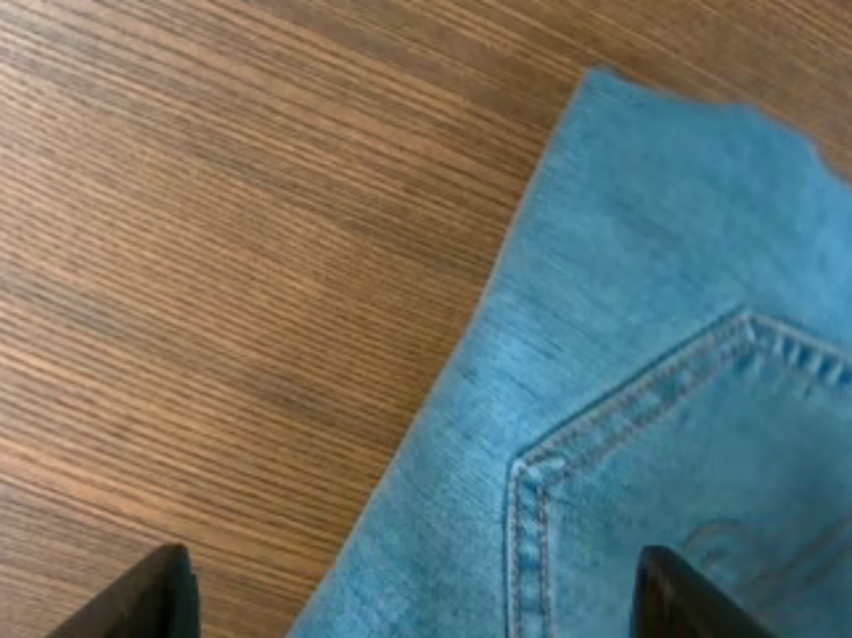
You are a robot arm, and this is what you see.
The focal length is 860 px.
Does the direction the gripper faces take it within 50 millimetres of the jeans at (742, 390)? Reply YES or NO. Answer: NO
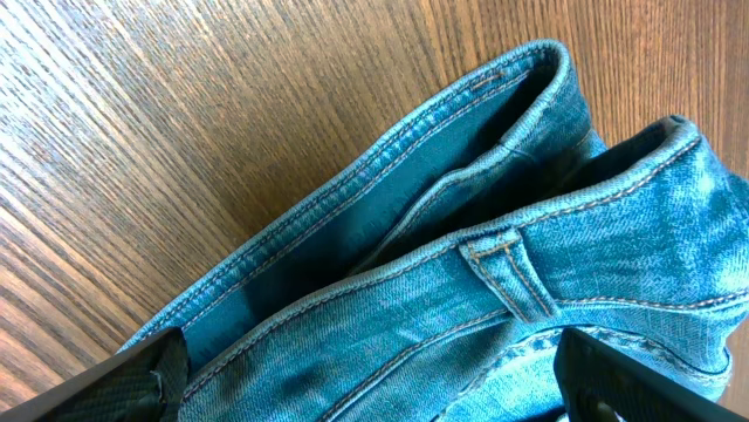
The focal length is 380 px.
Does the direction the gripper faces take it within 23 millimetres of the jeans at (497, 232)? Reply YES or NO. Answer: NO
